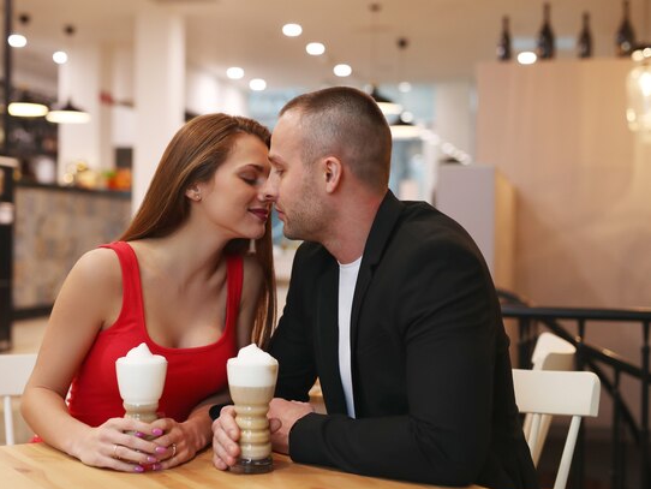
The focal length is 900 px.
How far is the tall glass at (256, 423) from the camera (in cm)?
140.2
